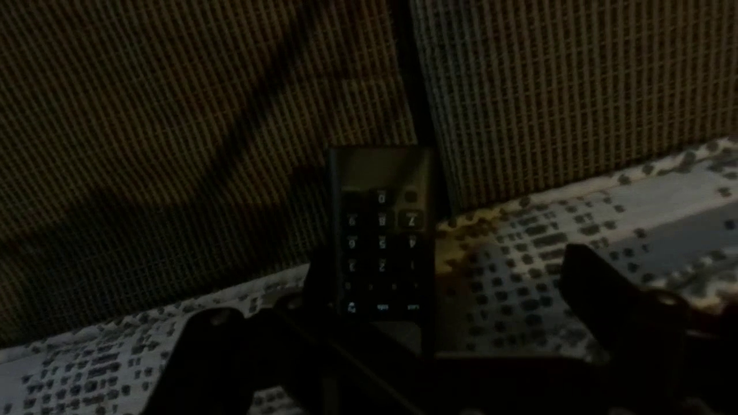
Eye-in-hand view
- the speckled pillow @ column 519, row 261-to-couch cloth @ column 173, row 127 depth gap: 0.040 meters
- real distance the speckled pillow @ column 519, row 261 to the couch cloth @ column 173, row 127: 0.195 meters
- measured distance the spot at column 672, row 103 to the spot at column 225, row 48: 0.228 meters
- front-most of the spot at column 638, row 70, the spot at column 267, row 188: the spot at column 638, row 70
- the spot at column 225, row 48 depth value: 0.220 meters
